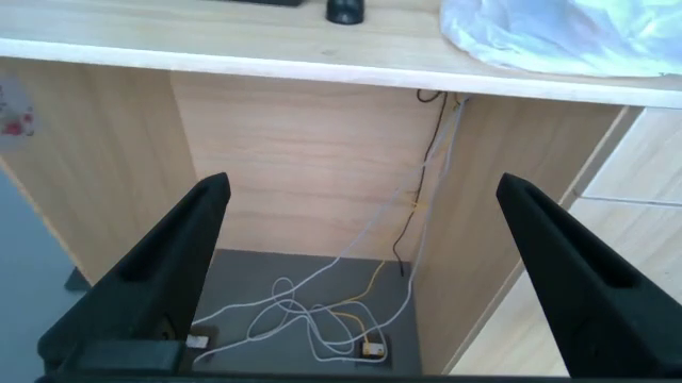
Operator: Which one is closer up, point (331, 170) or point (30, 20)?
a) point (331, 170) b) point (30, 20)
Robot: b)
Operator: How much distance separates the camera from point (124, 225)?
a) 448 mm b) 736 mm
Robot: b)
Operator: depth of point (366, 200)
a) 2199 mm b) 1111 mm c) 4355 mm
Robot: b)
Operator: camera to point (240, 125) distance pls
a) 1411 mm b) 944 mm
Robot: b)
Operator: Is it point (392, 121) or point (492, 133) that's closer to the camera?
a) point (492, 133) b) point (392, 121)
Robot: a)
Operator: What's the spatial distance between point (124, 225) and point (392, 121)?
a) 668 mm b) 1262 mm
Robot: a)
